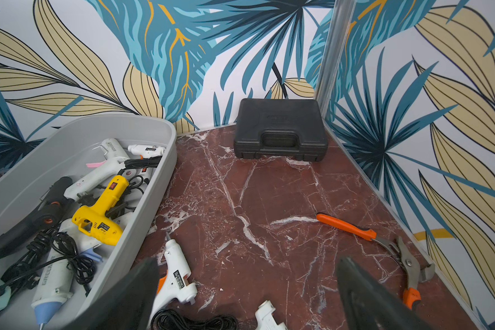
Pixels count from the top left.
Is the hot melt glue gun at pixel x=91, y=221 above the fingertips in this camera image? Yes.
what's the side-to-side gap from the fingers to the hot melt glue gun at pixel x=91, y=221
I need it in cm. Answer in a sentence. The side-to-side move that centers the gripper on the hot melt glue gun at pixel x=91, y=221 is 29.3 cm left.
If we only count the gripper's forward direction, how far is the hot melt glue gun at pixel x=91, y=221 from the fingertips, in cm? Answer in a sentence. Moving straight along its axis, the tool tip reaches the level of the hot melt glue gun at pixel x=91, y=221 after 20.3 cm.
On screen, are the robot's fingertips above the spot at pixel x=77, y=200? No.
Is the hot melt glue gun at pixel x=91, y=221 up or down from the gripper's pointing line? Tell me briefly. The gripper should go down.
